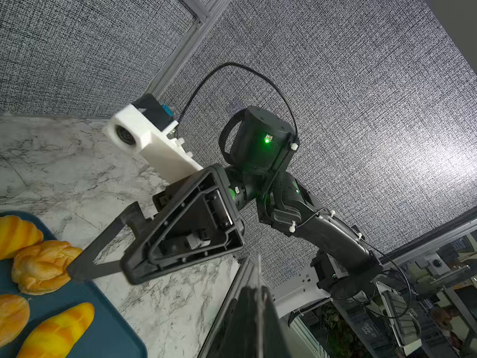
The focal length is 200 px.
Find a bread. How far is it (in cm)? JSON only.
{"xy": [43, 261], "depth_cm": 33.2}
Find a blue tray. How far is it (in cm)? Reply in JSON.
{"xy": [110, 338], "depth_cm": 37.9}
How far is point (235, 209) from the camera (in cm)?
15.5
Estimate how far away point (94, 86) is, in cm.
59.7
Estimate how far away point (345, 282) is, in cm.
39.3
